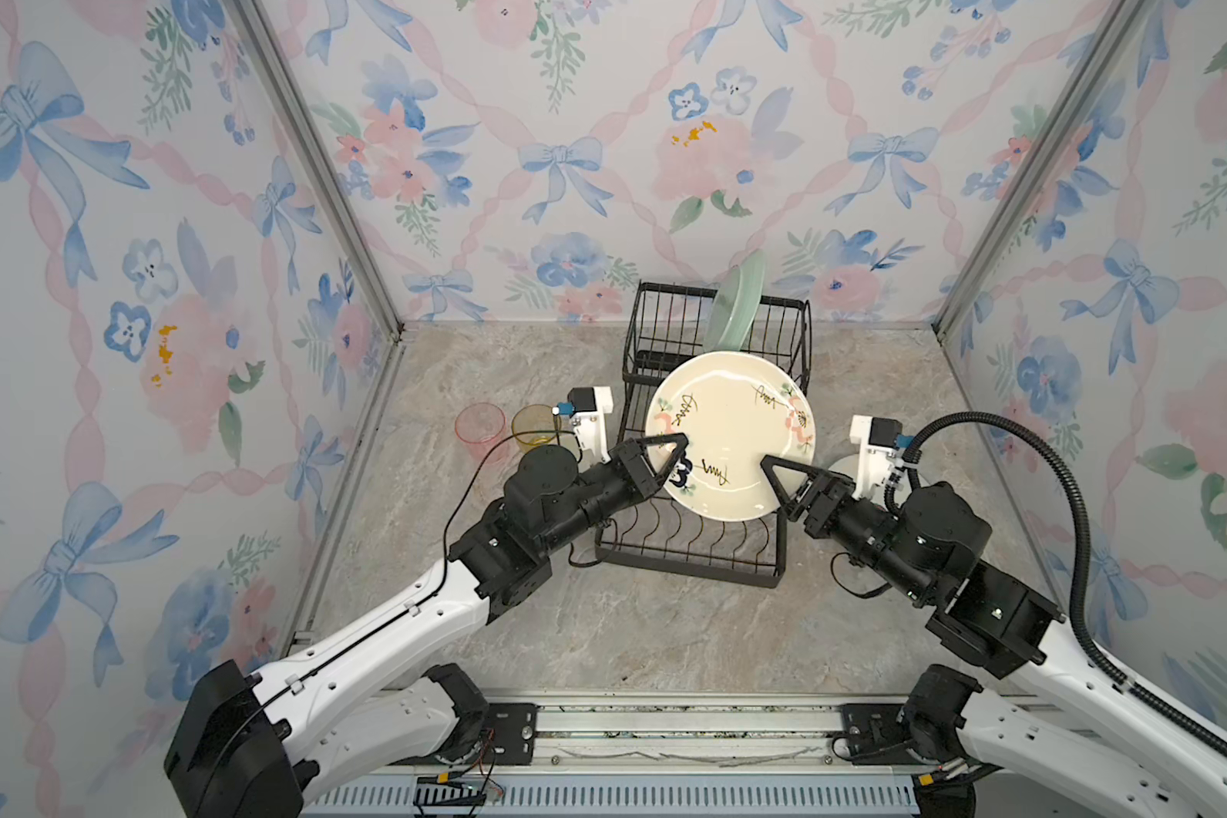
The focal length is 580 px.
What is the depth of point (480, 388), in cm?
112.6
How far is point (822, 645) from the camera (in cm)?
83.0
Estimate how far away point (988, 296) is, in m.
1.127
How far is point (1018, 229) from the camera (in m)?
1.037
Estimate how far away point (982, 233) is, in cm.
109.0
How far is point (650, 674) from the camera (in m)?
0.805
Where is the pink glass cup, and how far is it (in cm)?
(472, 422), 96.6 cm
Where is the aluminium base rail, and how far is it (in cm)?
(787, 757), 73.9 cm
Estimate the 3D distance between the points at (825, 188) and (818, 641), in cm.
75.1
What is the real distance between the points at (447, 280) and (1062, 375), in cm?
112.6
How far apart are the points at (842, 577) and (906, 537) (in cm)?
41.5
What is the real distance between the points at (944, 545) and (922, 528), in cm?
2.3
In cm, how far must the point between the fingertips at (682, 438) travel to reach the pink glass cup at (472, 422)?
42.9
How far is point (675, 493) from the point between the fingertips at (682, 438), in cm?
6.8
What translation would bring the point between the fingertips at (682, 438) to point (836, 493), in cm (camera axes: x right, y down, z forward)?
14.9, 4.6, -10.4
